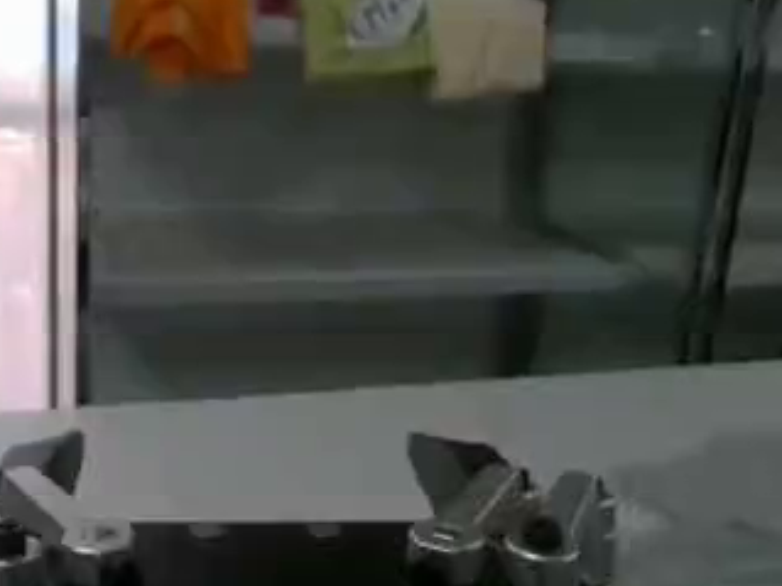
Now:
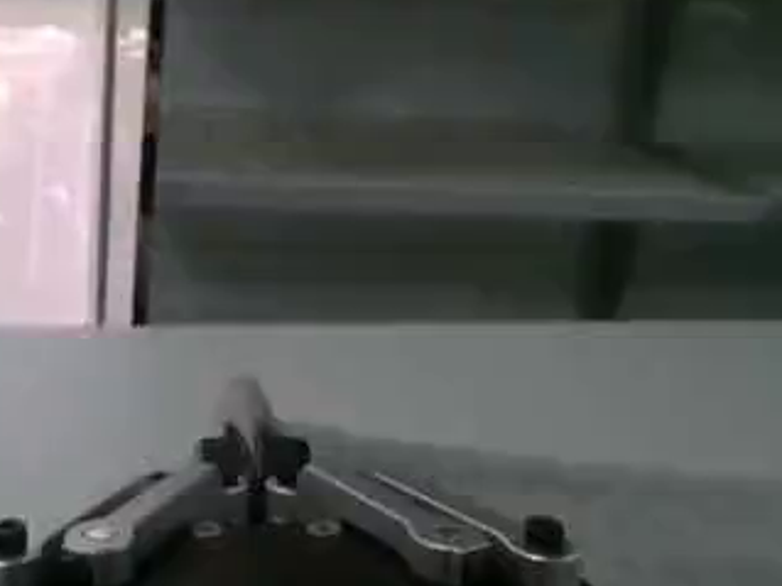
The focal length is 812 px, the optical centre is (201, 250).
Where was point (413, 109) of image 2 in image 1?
[328, 203]
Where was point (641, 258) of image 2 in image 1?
[548, 322]
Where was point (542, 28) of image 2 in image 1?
[437, 126]
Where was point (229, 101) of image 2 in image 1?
[162, 205]
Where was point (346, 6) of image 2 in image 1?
[261, 117]
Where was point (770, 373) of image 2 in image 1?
[556, 420]
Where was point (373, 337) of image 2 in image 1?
[246, 409]
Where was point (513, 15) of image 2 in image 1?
[410, 117]
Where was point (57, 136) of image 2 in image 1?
[8, 242]
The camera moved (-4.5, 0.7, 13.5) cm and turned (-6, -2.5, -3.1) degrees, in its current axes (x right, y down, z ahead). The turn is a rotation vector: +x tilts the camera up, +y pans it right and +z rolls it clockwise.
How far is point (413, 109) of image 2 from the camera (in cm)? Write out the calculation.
Same point in image 1: (328, 203)
Lens distortion: small
Corrected for the turn = (328, 203) rotated by (6, 2.5, 3.1) degrees = (371, 124)
Shift in x = 371 − 413 = -42 px
Pixels from centre = 371 − 201 = 170 px
Depth = (focal length × move right − pixels from centre × move ahead) ÷ shift = (812 × (-4.5) − 170 × 13.5) ÷ (-42) = (-3654 − 2295) ÷ (-42) = -5949 ÷ (-42) = 141.6 cm
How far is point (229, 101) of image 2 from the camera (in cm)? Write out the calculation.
Same point in image 1: (162, 205)
Lens distortion: small
Corrected for the turn = (162, 205) rotated by (6, 2.5, 3.1) degrees = (202, 118)
Shift in x = 202 − 229 = -27 px
Pixels from centre = 202 − 201 = 1 px
Depth = (focal length × move right − pixels from centre × move ahead) ÷ shift = (812 × (-4.5) − 1 × 13.5) ÷ (-27) = (-3654 − 13.5) ÷ (-27) = -3667.5 ÷ (-27) = 135.8 cm
